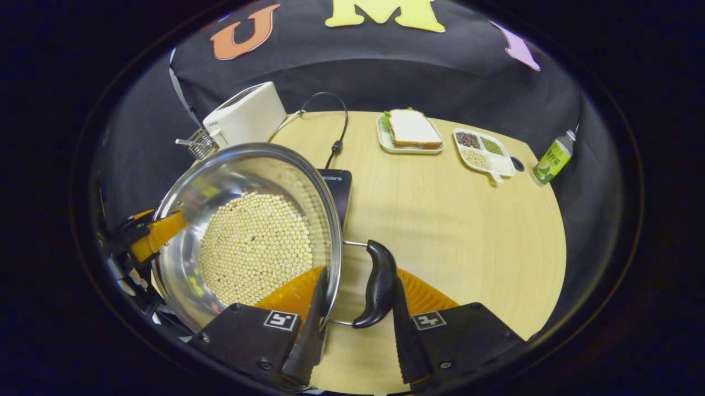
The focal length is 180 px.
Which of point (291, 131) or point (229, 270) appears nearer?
point (229, 270)

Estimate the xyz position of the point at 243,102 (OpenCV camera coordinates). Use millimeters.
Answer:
(-254, -262, 282)

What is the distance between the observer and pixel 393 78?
0.426 m

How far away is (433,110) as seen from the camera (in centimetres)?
50.8

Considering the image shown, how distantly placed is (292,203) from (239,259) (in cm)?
11.3

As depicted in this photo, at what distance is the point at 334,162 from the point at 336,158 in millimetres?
14

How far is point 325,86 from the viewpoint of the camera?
46.8 cm

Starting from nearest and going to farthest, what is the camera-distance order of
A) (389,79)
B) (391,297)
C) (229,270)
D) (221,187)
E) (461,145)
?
(391,297)
(229,270)
(221,187)
(461,145)
(389,79)

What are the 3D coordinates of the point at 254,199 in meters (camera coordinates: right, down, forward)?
(-0.143, -0.005, 0.228)

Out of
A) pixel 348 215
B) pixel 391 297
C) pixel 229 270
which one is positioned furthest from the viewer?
pixel 348 215

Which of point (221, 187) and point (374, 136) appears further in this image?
point (374, 136)

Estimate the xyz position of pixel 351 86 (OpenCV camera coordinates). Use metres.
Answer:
(-0.008, -0.435, 0.467)

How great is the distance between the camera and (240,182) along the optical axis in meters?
0.216

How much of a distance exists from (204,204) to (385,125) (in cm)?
42.4

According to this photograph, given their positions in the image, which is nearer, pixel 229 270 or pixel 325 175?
pixel 229 270

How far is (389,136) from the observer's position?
38.5 centimetres

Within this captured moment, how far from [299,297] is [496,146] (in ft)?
1.824

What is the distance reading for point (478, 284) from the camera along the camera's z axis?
0.204 m

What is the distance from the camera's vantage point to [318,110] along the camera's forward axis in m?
0.552

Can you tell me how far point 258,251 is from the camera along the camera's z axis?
19.2cm

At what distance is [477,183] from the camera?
309mm

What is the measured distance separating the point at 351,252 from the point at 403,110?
0.408m

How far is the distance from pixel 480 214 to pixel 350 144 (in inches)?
13.06
